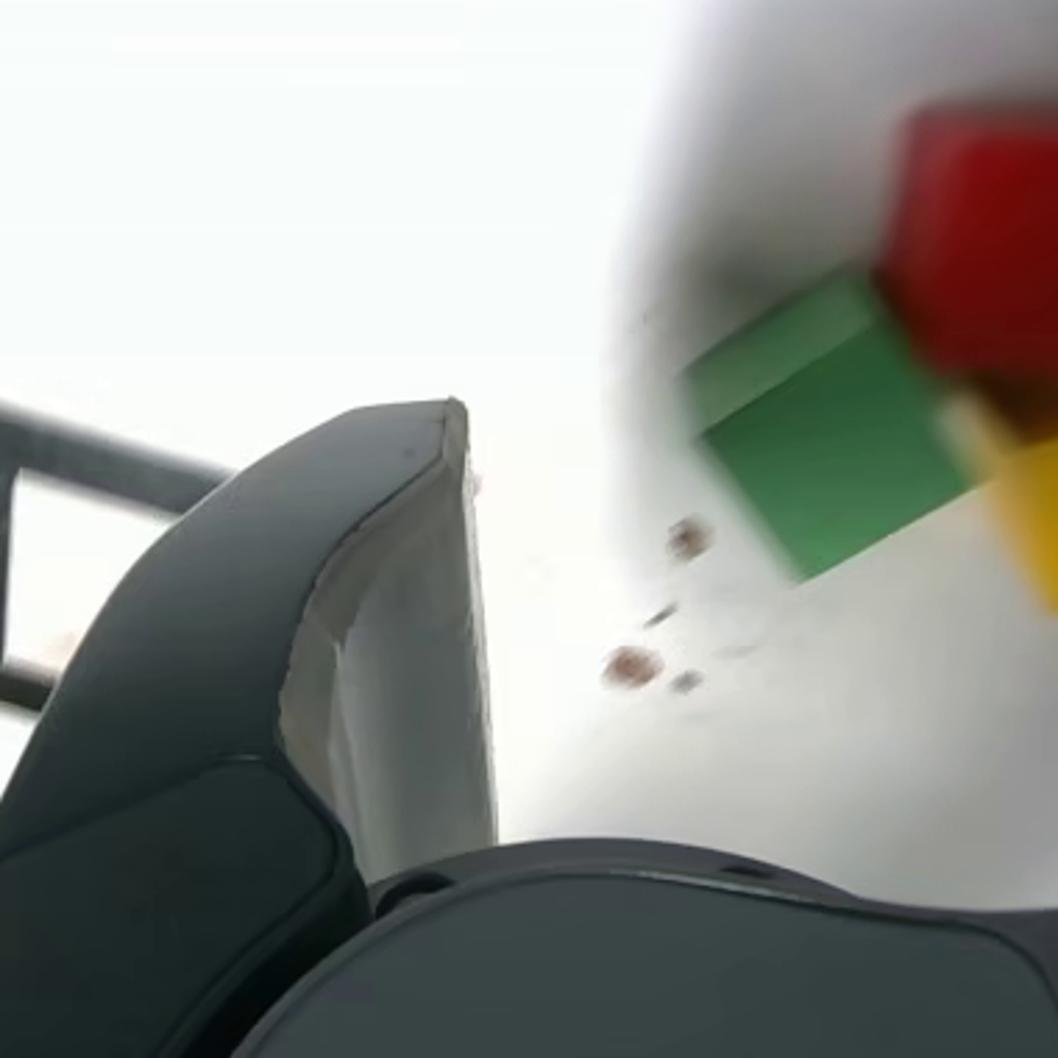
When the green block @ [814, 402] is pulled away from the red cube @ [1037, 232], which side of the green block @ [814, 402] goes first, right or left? left
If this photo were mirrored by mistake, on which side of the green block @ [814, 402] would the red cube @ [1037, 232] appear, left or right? left
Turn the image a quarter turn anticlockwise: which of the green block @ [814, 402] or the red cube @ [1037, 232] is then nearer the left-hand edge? the red cube
